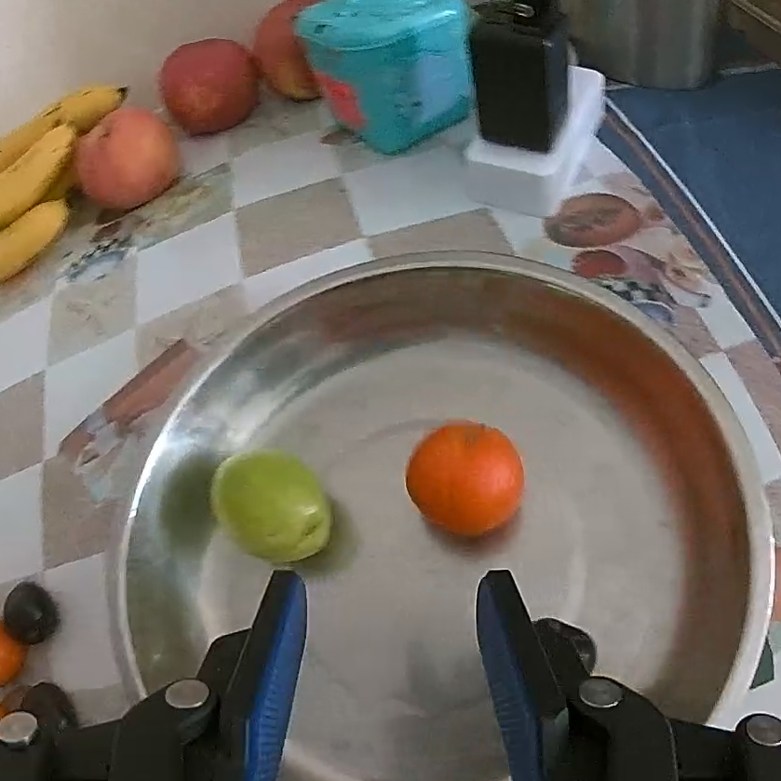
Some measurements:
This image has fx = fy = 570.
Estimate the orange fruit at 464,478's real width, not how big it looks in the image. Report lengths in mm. Approximately 41 millimetres.
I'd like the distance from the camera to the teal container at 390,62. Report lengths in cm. I'd say 25.1 centimetres.
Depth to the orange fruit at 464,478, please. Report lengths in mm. Maybe 187 millimetres.
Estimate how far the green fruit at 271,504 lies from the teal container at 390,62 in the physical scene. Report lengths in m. roughly 0.230 metres
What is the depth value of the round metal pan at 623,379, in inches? It's 8.1 inches away.
